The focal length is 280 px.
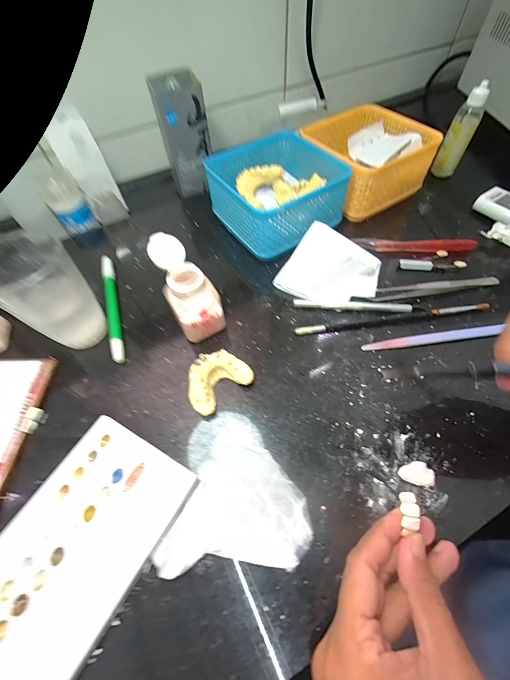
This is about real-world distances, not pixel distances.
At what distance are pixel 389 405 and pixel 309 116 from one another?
1.489ft

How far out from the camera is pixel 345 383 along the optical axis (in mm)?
247

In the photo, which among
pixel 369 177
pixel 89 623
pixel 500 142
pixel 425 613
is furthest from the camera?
pixel 500 142

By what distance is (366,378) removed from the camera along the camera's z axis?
0.248m

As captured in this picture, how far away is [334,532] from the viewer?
188mm

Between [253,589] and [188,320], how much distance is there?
0.656ft

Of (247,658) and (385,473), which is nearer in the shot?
(247,658)

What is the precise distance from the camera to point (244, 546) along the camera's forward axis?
18.6 cm

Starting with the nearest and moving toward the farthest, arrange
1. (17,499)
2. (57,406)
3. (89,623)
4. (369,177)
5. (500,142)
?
(89,623), (17,499), (57,406), (369,177), (500,142)

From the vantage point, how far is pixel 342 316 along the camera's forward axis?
28.5 cm

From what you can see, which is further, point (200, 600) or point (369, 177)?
point (369, 177)

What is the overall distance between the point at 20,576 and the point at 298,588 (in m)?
0.175

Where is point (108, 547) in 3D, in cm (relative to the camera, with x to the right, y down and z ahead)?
(-9.6, 13.7, 18.4)

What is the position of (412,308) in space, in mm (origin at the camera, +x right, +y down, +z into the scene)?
(156, -30, 278)

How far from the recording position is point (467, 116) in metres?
0.388

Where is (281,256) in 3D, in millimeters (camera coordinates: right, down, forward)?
(31, -97, 334)

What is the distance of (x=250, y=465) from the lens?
0.704 feet

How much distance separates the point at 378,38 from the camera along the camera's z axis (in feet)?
1.728

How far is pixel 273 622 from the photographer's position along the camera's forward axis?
6.53 inches

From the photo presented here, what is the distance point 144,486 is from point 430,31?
0.880m

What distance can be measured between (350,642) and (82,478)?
19.3 cm

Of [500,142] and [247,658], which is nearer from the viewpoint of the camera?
[247,658]

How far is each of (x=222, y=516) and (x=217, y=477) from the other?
26mm
